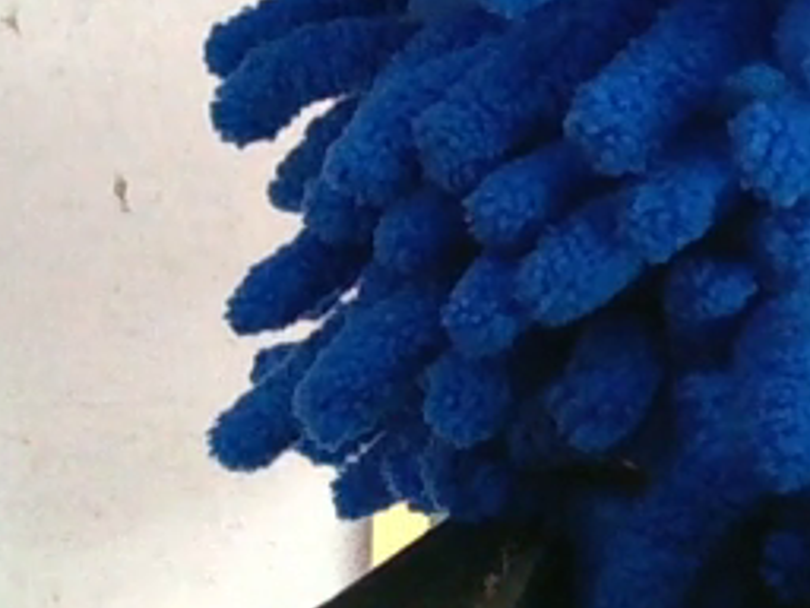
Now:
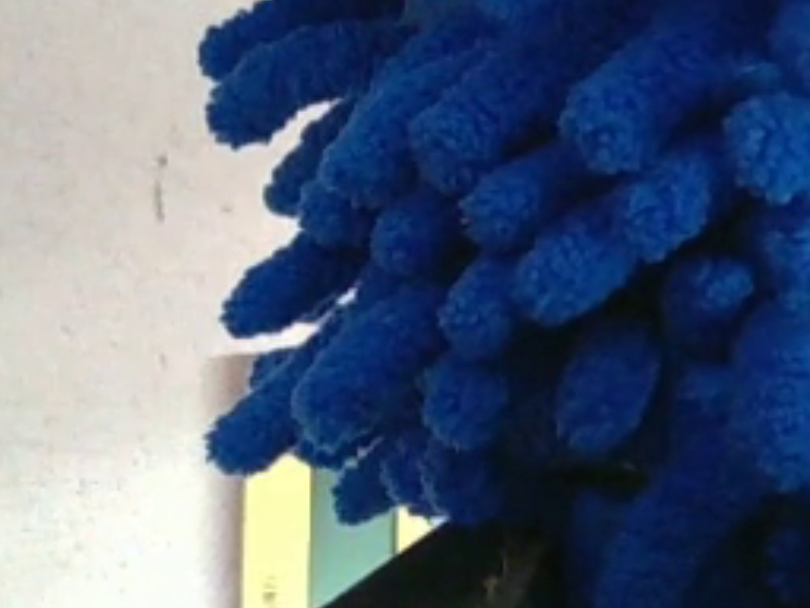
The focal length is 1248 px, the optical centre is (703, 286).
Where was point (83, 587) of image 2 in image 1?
[231, 555]
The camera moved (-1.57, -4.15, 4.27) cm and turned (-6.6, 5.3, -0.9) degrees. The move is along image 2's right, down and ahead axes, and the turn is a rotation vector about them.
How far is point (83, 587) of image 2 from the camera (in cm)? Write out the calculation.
Match in image 1: (231, 555)
Lens distortion: small
Corrected for the turn = (231, 555) rotated by (6.6, -5.3, 0.9) degrees = (101, 407)
Shift in y = 407 − 587 = -180 px
Pixels from centre = 407 − 286 = 121 px
Depth = (focal length × move down − pixels from centre × move ahead) ÷ shift = (1248 × (-4.15) − 121 × 4.27) ÷ (-180) = (-5179.2 − 516.67) ÷ (-180) = -5695.87 ÷ (-180) = 31.6 cm
